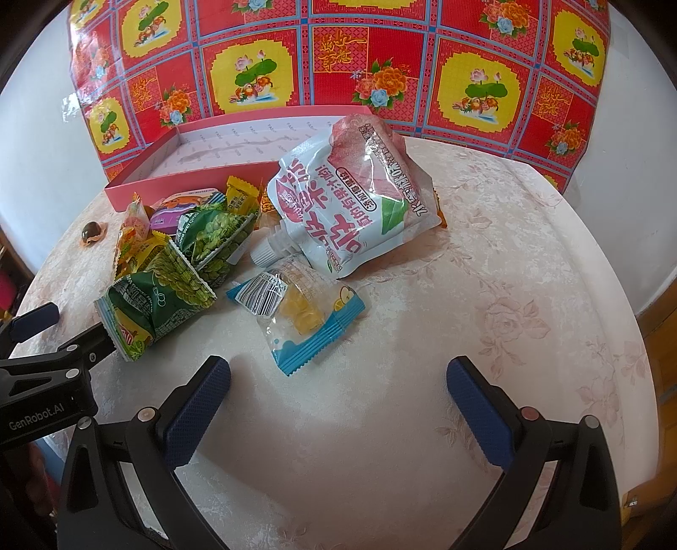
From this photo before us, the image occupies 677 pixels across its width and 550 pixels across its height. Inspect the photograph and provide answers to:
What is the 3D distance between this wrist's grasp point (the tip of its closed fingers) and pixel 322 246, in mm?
59

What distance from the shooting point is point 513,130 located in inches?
10.35

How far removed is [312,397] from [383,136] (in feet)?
0.43

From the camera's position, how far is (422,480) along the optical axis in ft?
0.28

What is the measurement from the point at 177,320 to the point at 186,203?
0.10 m

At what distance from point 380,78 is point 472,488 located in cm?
39.0

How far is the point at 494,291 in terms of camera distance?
14.6 centimetres

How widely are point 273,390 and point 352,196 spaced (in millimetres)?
101

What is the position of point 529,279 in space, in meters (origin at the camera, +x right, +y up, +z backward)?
(0.138, 0.004, -0.152)

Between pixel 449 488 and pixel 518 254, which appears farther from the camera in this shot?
pixel 518 254

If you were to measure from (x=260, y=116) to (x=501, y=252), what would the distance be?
13.06 inches

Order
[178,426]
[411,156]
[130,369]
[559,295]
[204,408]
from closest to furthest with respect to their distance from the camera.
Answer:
[178,426] < [204,408] < [130,369] < [559,295] < [411,156]

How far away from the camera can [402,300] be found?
0.468 ft

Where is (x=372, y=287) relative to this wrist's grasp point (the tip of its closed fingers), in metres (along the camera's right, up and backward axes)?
(0.018, 0.035, -0.018)

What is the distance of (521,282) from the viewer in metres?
0.15

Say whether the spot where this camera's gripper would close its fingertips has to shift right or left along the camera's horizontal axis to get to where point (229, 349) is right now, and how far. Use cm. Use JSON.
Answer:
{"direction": "left", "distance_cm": 5.7}

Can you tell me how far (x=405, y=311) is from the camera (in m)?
0.14

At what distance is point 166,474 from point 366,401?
0.09 meters

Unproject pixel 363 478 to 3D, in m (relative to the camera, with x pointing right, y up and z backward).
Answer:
(0.011, -0.083, -0.089)

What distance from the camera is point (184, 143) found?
30.2 centimetres

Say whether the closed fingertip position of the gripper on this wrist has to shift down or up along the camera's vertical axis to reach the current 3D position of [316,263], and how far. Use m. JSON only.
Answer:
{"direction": "up", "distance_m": 0.048}

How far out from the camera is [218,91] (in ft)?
0.85

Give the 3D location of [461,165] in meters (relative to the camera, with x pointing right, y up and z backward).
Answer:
(0.137, 0.133, -0.246)

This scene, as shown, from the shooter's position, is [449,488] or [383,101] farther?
[383,101]

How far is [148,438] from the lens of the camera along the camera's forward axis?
0.05m

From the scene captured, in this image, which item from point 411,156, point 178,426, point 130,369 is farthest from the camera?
point 411,156

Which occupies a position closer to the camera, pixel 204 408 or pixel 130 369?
pixel 204 408
